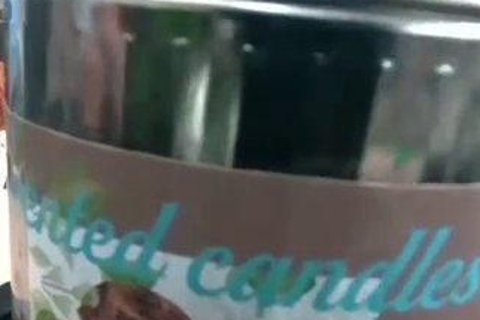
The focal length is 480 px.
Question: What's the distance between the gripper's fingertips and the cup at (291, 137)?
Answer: roughly 6.7 centimeters

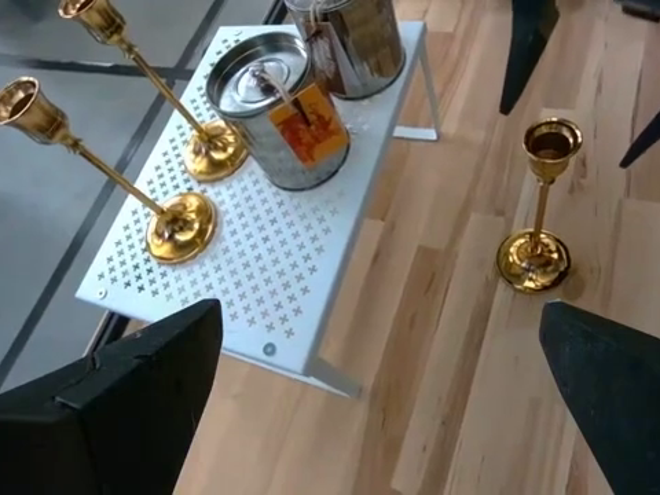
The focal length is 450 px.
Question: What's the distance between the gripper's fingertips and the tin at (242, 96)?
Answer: roughly 23.4 centimeters

